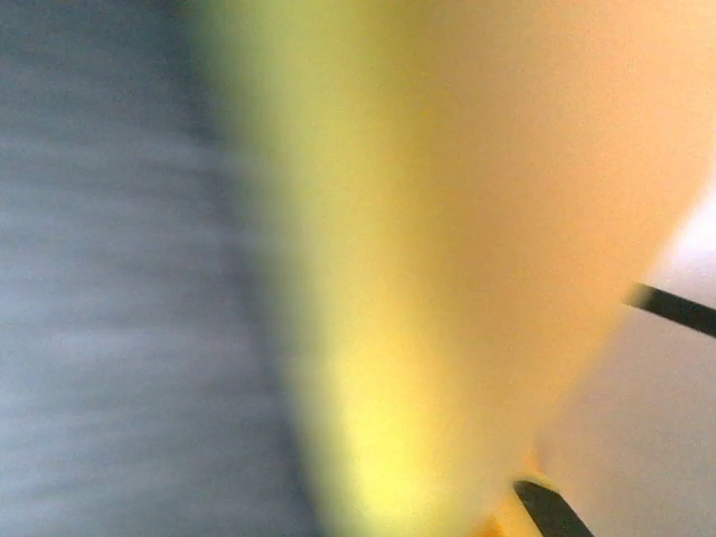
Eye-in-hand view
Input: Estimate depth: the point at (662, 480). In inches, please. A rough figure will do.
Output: around 3 inches
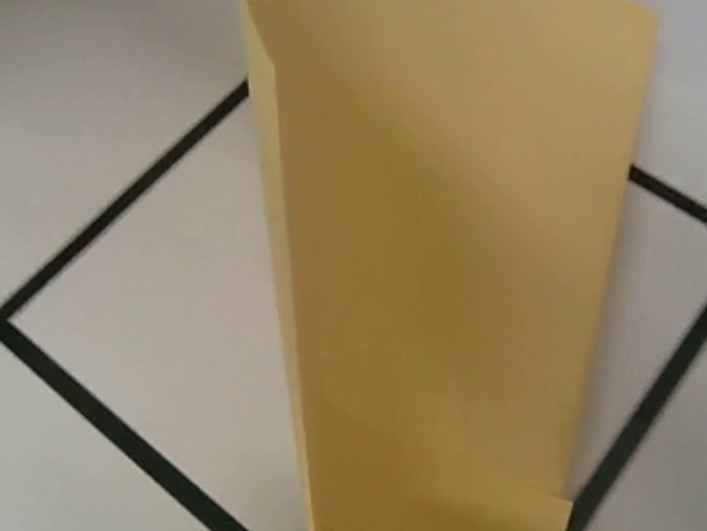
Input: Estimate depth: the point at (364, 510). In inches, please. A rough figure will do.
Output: around 5 inches
